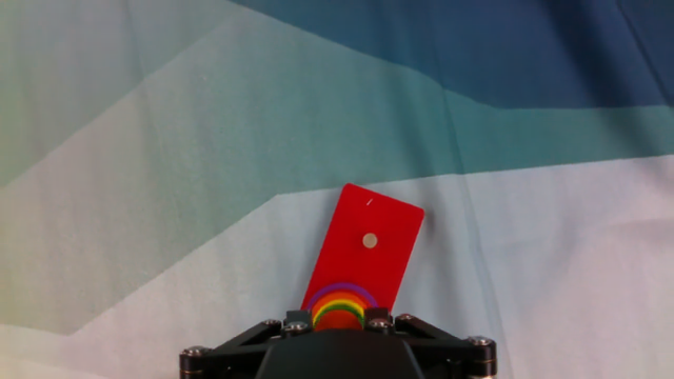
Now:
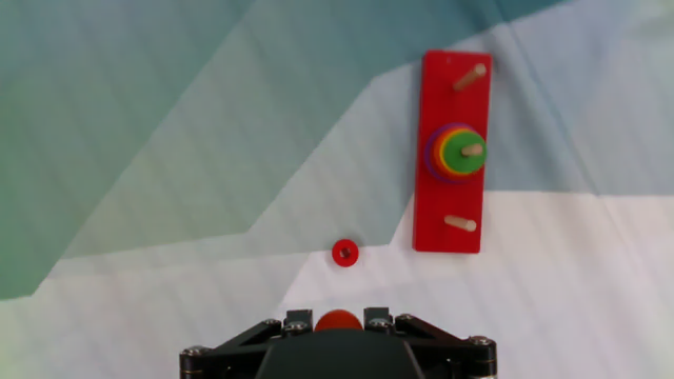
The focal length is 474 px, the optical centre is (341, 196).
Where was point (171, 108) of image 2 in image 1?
[39, 157]
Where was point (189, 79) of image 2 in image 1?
[71, 131]
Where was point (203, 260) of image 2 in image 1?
[10, 344]
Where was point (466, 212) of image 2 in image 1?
out of view
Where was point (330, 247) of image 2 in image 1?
out of view
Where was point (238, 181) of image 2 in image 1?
[81, 266]
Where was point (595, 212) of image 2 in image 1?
out of view
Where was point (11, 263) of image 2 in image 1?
out of view
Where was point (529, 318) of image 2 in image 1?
out of view
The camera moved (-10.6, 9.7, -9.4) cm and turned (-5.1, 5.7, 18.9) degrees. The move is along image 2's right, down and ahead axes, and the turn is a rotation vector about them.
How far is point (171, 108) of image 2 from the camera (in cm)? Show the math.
Match in image 1: (39, 157)
Lens distortion: small
With the camera's turn undone = (39, 157) rotated by (5.1, -5.7, -18.9) degrees = (-35, 227)
Parallax in x = -35 - 171 = -206 px
Pixels from centre = -35 - 341 = -376 px
Depth = (focal length * move right - pixels from centre * move ahead) / parallax = (474 * (-10.6) - (-376) * (-9.4)) / (-206) = (-5024.4 - 3534.4) / (-206) = -8558.8 / (-206) = 41.5 cm
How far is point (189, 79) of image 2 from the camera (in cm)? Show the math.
Match in image 1: (71, 131)
Lens distortion: small
With the camera's turn undone = (71, 131) rotated by (5.1, -5.7, -18.9) degrees = (-12, 189)
Parallax in x = -12 - 189 = -201 px
Pixels from centre = -12 - 341 = -353 px
Depth = (focal length * move right - pixels from centre * move ahead) / parallax = (474 * (-10.6) - (-353) * (-9.4)) / (-201) = (-5024.4 - 3318.2) / (-201) = -8342.6 / (-201) = 41.5 cm
